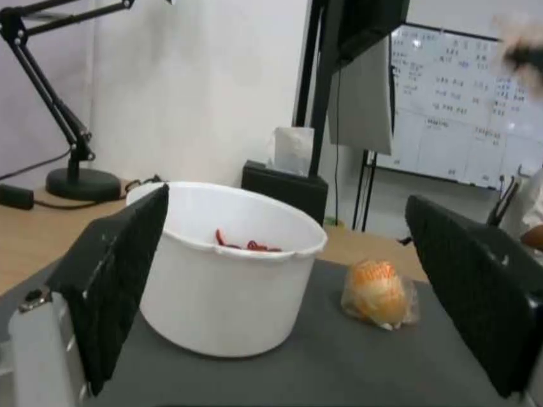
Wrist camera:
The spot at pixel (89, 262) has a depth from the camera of 8.5 centimeters.
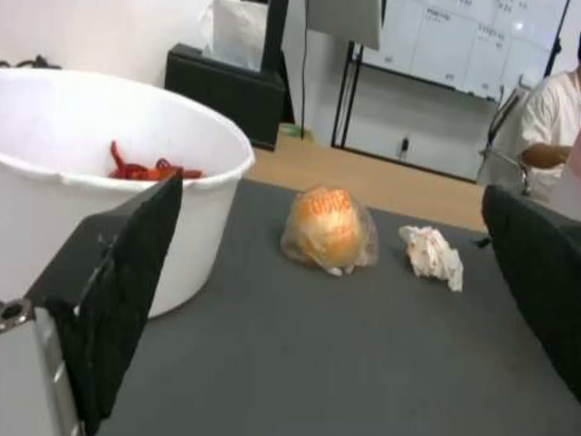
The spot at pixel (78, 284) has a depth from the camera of 8.0 centimeters.
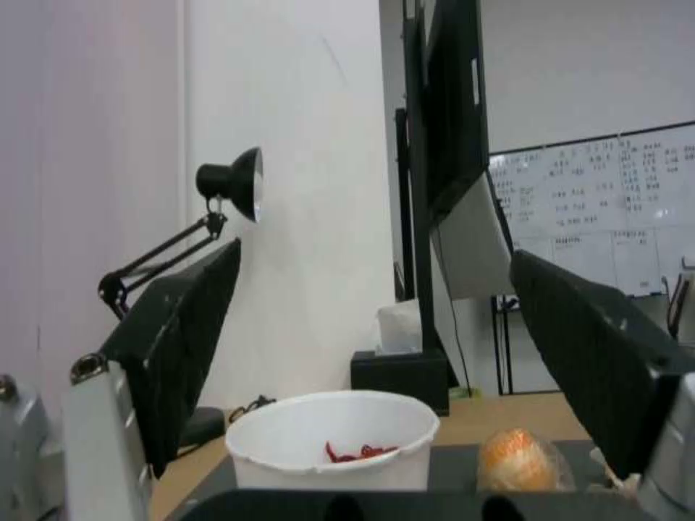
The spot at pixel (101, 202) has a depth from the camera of 91.9 centimeters.
